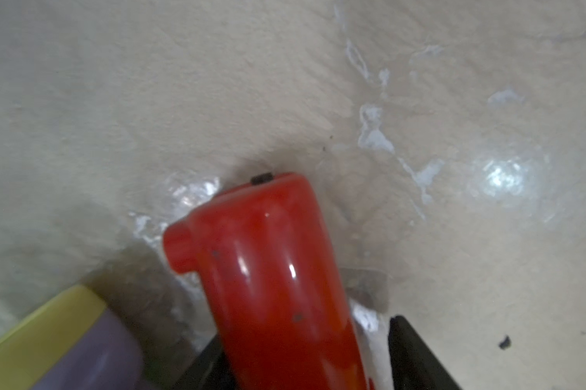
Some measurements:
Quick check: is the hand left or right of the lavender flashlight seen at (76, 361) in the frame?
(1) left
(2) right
(2) right
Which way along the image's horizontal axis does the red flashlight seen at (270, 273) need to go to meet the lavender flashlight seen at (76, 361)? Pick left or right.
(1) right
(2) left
(2) left
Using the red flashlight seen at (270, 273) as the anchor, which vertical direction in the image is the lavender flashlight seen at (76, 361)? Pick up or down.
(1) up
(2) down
(2) down
